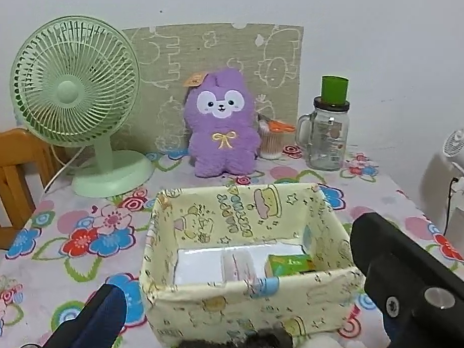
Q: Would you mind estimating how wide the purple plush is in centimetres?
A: Just about 12.5 cm.
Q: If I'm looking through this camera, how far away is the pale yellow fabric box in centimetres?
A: 38.4 cm, roughly.
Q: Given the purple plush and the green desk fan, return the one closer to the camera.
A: Going with the green desk fan.
